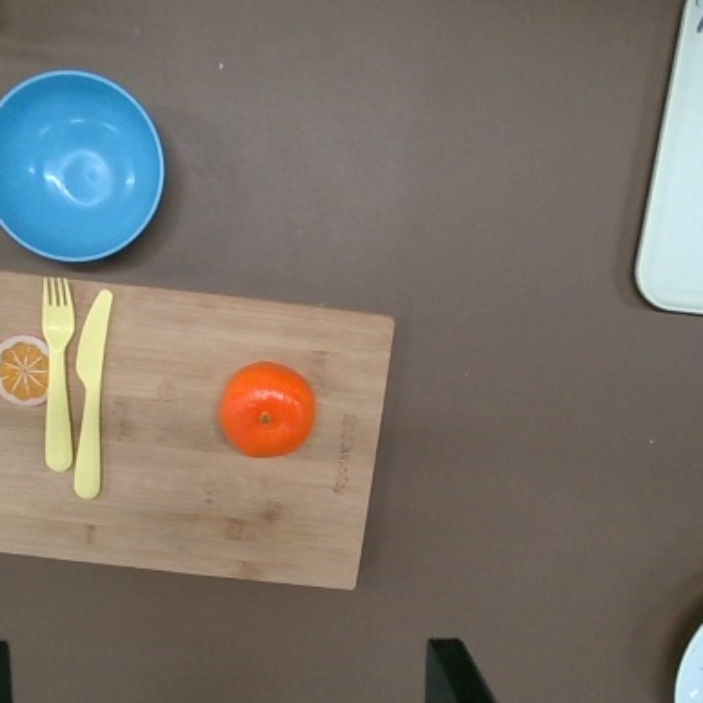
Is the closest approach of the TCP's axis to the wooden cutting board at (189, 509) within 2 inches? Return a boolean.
false

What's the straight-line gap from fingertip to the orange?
14.3 inches

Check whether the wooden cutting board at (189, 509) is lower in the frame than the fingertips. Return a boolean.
false

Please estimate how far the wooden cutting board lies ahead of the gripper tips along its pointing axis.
16.8 inches

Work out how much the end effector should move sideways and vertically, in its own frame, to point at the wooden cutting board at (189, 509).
left by 2.2 inches, down by 3.1 inches

